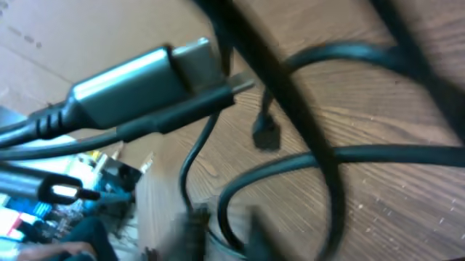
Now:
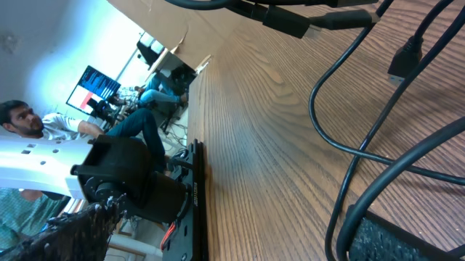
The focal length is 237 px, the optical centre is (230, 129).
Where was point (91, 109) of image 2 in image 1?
[23, 235]
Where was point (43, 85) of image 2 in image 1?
out of view
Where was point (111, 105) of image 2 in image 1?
[49, 222]
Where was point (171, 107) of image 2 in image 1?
[123, 206]
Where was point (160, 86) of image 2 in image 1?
[108, 186]
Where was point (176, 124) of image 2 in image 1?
[130, 224]
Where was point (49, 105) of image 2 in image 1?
out of view
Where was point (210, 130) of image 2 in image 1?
[160, 232]
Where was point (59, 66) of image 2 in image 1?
out of view
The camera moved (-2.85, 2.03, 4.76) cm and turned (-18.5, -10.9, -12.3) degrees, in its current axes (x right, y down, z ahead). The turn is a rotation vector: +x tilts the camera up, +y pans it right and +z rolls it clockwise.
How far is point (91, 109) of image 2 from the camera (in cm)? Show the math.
Match in image 1: (23, 235)
Lens distortion: small
With the camera's turn undone = (23, 235) rotated by (18.5, 10.9, 12.3) degrees = (93, 112)
Shift in y = 112 - 109 = 3 px, too small to triangulate
Depth: about 294.5 cm
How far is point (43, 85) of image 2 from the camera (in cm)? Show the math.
Match in image 1: out of view, so can't triangulate
Depth: about 341.8 cm
